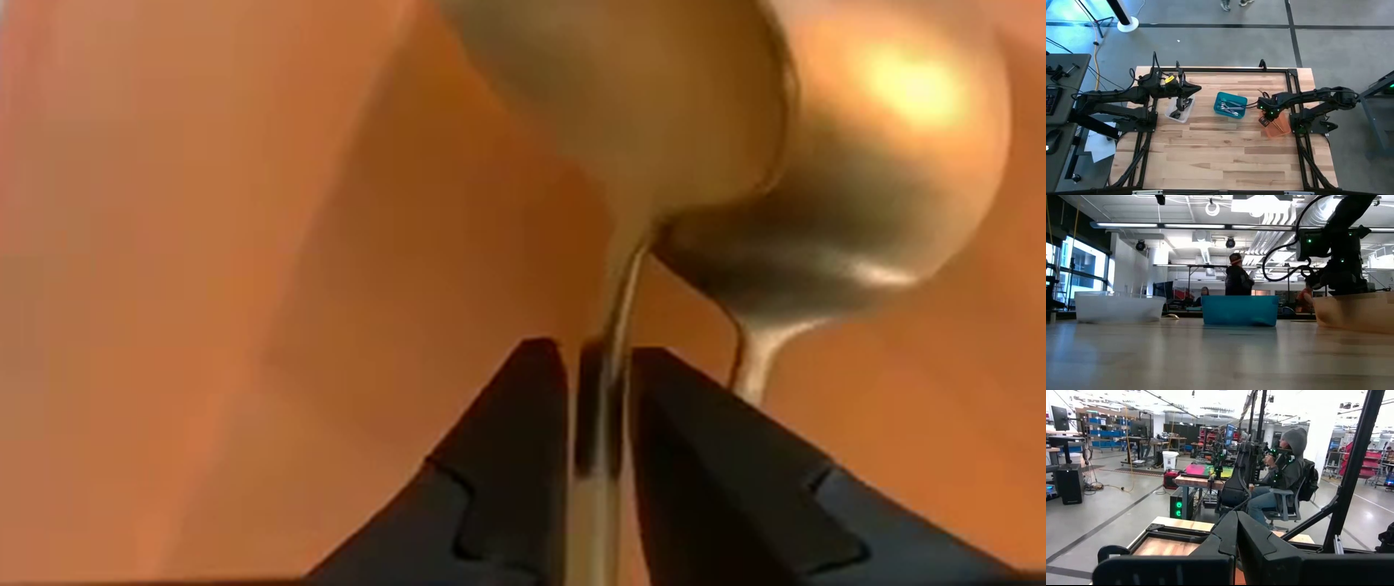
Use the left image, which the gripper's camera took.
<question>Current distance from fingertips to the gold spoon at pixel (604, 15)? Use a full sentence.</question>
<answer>Right now, the gold spoon at pixel (604, 15) is 4.2 cm from the gripper tips.</answer>
